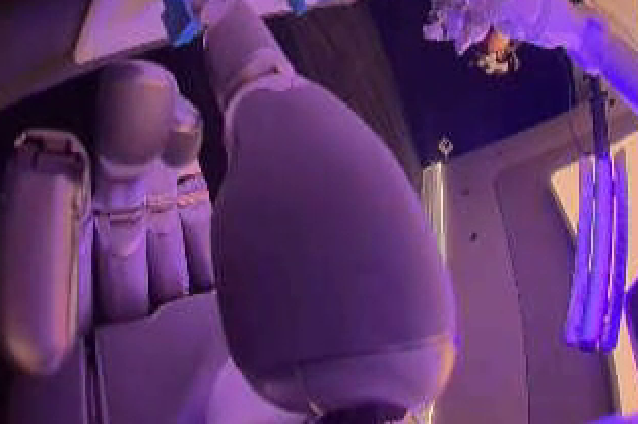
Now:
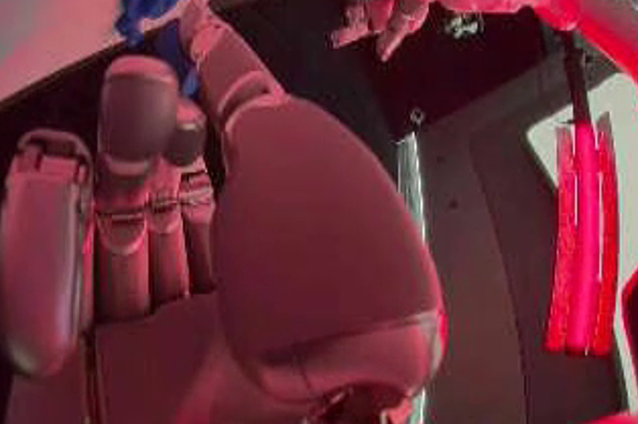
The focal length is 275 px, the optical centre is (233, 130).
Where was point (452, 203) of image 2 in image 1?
[472, 236]
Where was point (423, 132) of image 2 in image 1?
[450, 163]
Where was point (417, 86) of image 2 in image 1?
[448, 116]
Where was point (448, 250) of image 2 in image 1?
[464, 280]
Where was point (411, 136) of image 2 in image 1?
[438, 165]
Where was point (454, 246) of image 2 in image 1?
[470, 277]
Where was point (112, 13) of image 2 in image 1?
out of view
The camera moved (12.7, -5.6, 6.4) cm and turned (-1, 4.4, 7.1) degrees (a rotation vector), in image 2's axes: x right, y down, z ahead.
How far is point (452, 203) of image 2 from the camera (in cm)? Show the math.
Same point in image 1: (472, 236)
Lens distortion: too large to triangulate
Depth by eye ≈ 188.5 cm
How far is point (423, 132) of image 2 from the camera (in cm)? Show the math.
Same point in image 1: (450, 163)
Lens distortion: too large to triangulate
Depth by eye ≈ 244.4 cm
